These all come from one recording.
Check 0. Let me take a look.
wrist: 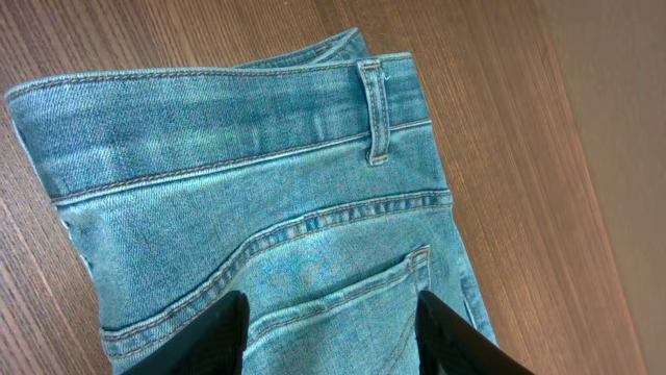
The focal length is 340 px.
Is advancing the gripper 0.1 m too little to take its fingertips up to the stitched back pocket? No
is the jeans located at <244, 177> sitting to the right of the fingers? No
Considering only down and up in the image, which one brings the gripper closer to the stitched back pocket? down
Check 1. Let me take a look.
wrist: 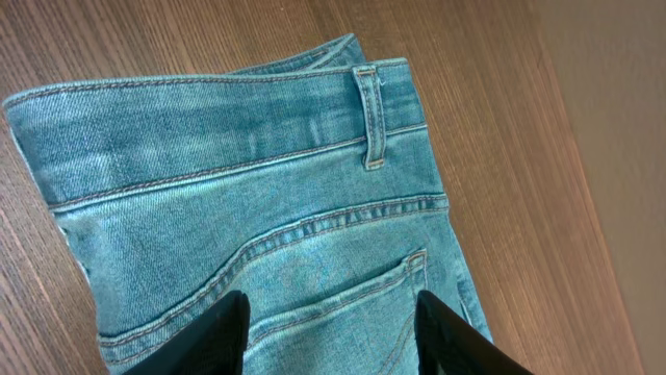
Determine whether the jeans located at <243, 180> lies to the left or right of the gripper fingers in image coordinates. left
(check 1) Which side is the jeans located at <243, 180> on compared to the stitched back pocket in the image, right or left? left
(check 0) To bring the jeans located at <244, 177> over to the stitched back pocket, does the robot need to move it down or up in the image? down
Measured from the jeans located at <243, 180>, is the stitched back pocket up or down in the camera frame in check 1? down
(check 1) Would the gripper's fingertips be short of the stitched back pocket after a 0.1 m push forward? No
